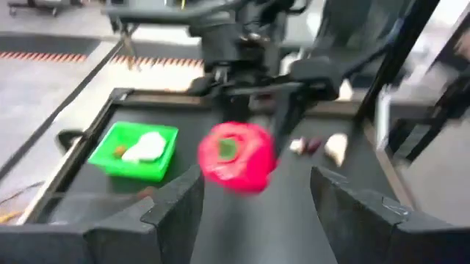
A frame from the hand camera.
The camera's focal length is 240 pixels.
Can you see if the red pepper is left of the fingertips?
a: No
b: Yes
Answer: b
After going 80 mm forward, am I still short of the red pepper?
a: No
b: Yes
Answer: b
